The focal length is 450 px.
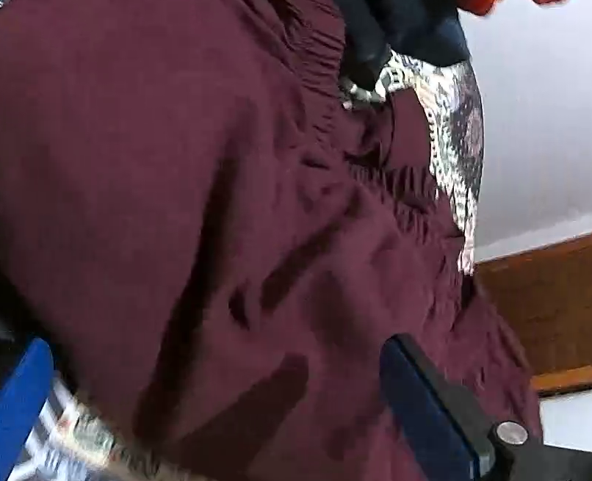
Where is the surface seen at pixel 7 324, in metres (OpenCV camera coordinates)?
(-0.077, 0.024, 0.103)

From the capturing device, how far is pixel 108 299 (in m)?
0.108

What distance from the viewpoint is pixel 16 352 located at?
0.270ft

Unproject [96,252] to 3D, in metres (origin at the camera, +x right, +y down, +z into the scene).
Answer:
(-0.048, 0.003, 0.102)

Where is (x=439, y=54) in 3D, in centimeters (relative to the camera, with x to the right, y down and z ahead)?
(9.8, -11.8, 26.7)

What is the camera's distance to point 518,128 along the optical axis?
172.2 cm

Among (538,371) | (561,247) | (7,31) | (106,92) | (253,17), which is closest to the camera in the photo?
(7,31)

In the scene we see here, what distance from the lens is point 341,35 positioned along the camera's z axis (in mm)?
211

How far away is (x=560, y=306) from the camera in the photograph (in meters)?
1.949

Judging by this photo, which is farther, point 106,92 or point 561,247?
point 561,247

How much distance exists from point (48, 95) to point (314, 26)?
0.481 ft

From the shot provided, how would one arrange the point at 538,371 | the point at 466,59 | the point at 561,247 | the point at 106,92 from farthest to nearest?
the point at 561,247
the point at 538,371
the point at 466,59
the point at 106,92

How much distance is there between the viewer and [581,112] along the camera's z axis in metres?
1.569

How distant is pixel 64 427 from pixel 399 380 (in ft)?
0.318

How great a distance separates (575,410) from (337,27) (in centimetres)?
145.4

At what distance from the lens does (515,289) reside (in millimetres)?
2158

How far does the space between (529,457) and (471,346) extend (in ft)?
1.148

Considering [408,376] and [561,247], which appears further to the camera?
[561,247]

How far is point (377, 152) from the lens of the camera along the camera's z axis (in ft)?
0.929

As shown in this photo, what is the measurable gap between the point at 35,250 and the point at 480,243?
8.456 feet

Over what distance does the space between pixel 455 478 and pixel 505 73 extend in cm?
176.9

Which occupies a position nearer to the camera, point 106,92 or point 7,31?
point 7,31

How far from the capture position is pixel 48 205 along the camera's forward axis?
93 mm
